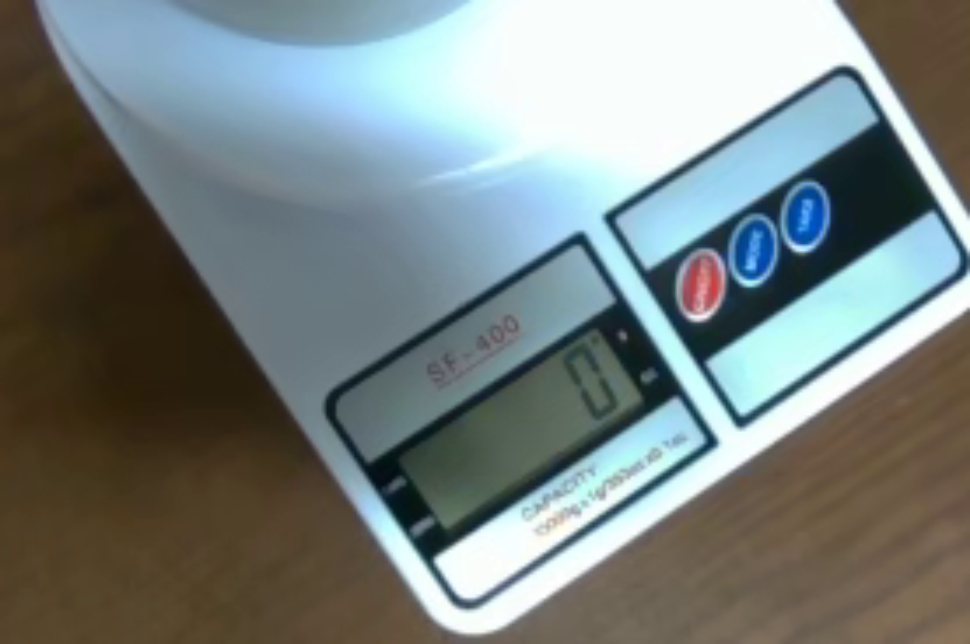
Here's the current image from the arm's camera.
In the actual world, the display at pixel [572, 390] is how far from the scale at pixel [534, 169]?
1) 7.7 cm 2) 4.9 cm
2)
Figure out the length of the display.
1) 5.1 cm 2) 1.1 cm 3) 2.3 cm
1)
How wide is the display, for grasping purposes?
1.9 cm.
